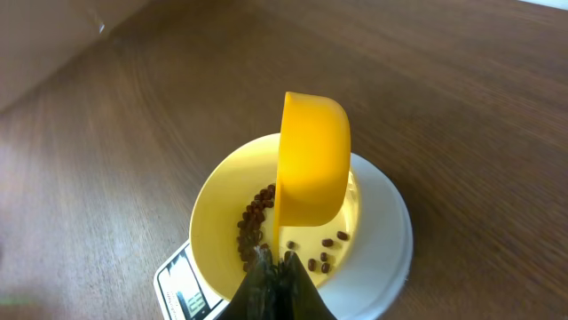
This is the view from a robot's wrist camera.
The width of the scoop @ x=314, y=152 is 1.2 inches.
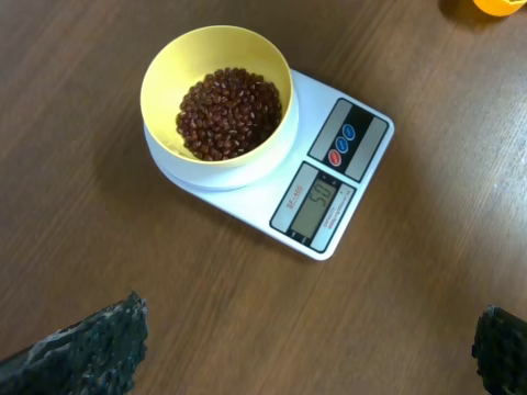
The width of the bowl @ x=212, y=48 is 4.7 inches.
